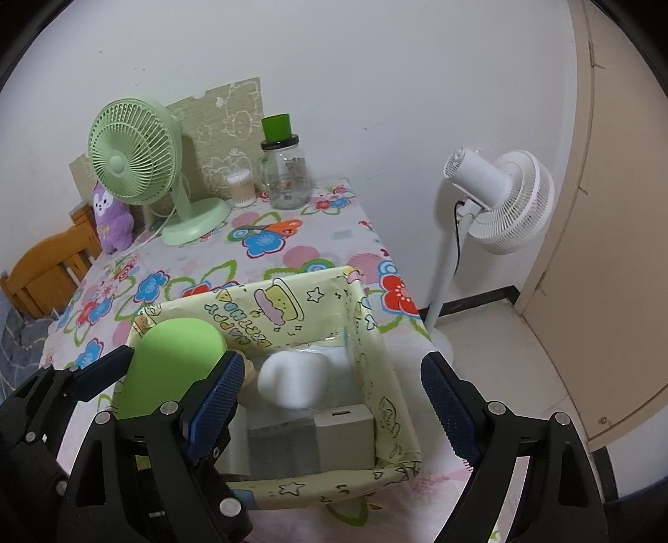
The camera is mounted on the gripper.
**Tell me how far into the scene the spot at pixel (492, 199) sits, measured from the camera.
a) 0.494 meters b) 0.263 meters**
a

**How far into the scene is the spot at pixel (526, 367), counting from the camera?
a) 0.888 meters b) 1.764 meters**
a

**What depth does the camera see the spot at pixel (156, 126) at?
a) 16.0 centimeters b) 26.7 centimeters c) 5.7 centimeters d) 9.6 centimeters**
b

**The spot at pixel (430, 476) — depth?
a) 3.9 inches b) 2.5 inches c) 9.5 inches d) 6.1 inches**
d

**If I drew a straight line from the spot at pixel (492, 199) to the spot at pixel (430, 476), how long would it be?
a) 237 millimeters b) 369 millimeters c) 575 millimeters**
c

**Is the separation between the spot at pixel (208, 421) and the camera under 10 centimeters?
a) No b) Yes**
b

